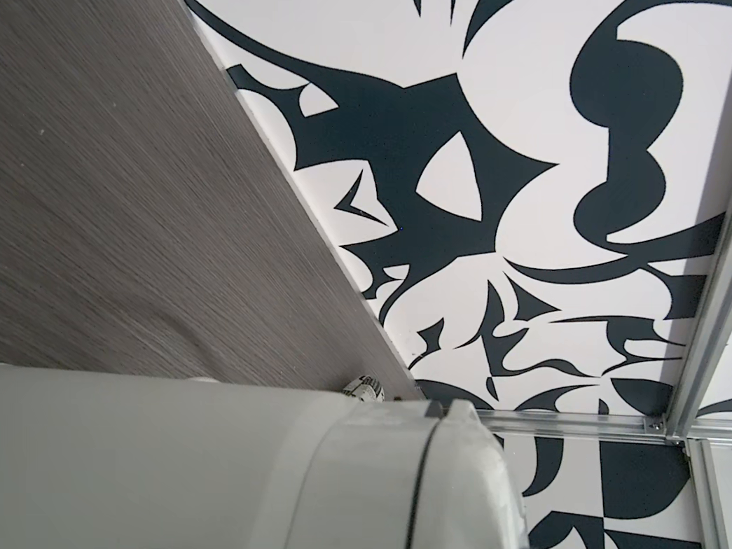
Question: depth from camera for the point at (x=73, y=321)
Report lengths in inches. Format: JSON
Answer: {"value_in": 9.8}

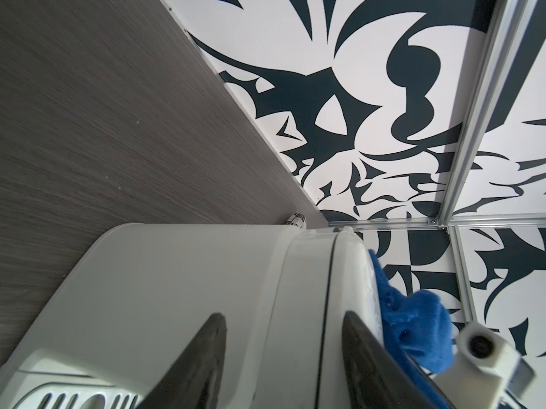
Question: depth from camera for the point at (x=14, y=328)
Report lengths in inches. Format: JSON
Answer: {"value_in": 6.7}

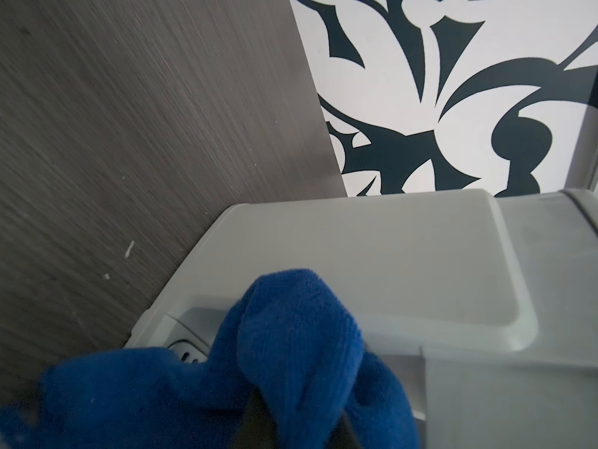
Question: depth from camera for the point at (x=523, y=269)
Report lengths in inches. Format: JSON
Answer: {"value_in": 4.3}

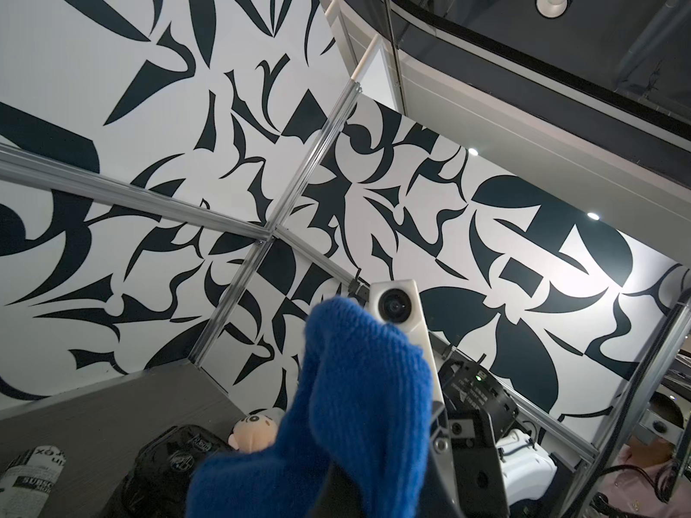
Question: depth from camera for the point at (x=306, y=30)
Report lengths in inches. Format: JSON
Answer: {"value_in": 27.1}

